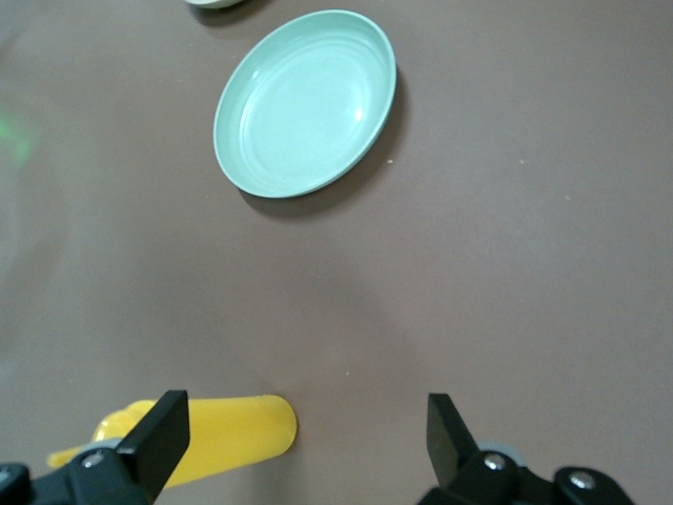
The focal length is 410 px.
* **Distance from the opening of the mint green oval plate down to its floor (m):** 0.022
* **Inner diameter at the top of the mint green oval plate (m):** 0.191
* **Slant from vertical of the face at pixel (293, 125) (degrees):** 89
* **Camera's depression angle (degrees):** 60
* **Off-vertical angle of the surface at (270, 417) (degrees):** 1
